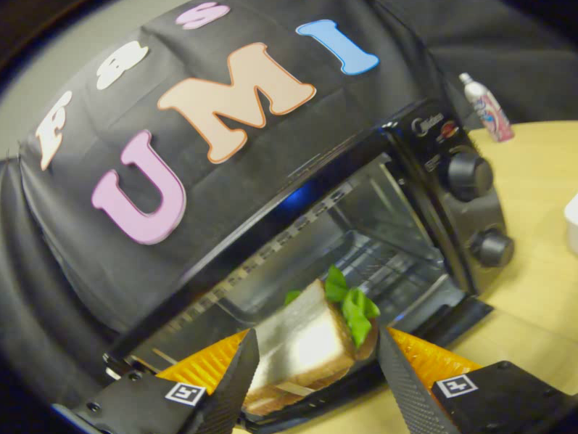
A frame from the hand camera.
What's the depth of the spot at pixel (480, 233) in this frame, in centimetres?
14.2cm.

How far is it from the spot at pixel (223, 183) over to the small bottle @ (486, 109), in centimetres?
67.6cm.

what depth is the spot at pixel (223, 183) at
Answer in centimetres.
61.4cm.

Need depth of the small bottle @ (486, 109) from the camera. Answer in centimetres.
32.1cm.

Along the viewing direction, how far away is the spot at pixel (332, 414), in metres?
0.160m.

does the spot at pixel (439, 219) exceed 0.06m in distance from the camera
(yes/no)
Yes.

